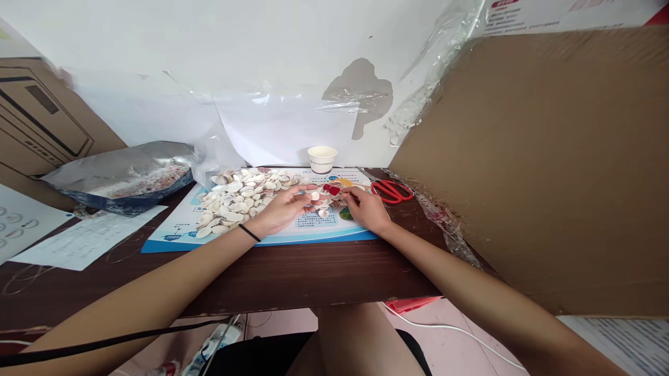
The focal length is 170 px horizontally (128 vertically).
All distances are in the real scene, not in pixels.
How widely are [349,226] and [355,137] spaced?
0.286 m

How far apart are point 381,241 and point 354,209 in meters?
0.093

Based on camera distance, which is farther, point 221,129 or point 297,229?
point 221,129

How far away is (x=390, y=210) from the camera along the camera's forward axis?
14.69 inches

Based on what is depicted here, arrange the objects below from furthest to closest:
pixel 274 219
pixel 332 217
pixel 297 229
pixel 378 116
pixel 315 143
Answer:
1. pixel 315 143
2. pixel 378 116
3. pixel 332 217
4. pixel 297 229
5. pixel 274 219

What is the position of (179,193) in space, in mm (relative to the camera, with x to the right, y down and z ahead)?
(-341, 15, 365)

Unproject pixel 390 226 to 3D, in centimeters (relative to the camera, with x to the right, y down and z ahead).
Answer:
(9.3, 8.6, 27.9)

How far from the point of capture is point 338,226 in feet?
1.036

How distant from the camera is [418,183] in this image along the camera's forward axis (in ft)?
1.389

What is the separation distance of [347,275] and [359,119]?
0.403 m

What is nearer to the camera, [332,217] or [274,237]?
[274,237]

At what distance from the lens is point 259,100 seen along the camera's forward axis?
33.2 cm

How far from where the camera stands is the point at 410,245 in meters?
0.256

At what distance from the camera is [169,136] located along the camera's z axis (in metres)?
0.381

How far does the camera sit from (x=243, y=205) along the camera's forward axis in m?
0.333

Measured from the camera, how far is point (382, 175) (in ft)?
1.571

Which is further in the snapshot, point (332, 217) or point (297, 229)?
point (332, 217)

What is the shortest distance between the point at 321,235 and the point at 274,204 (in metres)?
0.108

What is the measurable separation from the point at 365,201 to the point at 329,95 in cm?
28.8

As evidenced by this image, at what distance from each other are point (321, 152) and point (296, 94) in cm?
15.7

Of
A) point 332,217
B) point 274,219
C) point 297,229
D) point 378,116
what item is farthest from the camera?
point 378,116

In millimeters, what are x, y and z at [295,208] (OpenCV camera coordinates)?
(-66, 46, 280)

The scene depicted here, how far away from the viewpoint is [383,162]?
0.504 meters
